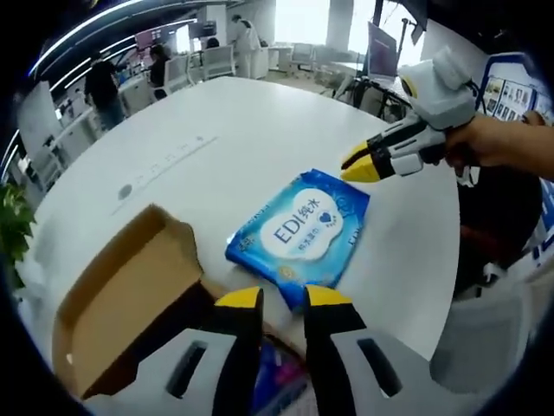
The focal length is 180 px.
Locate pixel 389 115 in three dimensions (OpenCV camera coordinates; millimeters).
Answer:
(1203, -1035, 1654)

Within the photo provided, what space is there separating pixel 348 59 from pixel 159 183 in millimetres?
4515

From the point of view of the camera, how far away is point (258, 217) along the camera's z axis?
210 mm

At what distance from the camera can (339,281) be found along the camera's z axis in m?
0.205

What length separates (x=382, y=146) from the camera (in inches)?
7.60

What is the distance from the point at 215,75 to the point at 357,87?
2488 mm

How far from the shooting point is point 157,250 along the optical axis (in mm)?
197

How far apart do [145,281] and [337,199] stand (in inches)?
10.80

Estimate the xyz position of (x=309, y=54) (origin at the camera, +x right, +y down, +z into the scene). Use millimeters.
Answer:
(593, -3522, 3125)

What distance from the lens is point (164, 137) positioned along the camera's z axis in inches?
15.50

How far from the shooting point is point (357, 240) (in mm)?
241

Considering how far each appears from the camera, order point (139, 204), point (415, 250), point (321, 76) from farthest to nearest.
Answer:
1. point (321, 76)
2. point (139, 204)
3. point (415, 250)

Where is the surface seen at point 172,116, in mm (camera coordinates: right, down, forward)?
(-374, -301, 478)

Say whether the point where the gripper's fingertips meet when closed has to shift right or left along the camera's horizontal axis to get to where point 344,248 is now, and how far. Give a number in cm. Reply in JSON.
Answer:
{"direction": "right", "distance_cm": 7.1}

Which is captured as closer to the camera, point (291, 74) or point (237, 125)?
point (237, 125)

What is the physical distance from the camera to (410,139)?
0.484 ft

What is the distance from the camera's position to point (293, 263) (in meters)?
0.179

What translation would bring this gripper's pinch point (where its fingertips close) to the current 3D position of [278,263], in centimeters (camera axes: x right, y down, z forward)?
(-0.3, 0.7, 5.3)

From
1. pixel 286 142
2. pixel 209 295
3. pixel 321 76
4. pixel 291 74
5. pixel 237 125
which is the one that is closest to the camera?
pixel 209 295

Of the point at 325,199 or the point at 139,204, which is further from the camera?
the point at 139,204

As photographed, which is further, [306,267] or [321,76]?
[321,76]

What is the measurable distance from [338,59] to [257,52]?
182.1 centimetres

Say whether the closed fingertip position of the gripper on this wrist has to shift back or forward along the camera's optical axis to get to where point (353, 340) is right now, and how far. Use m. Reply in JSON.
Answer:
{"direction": "back", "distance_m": 0.069}

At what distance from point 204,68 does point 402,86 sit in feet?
9.538

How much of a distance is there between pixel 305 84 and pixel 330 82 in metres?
1.481

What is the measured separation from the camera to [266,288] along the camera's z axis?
0.198m

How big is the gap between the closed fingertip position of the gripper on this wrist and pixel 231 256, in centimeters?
7.6
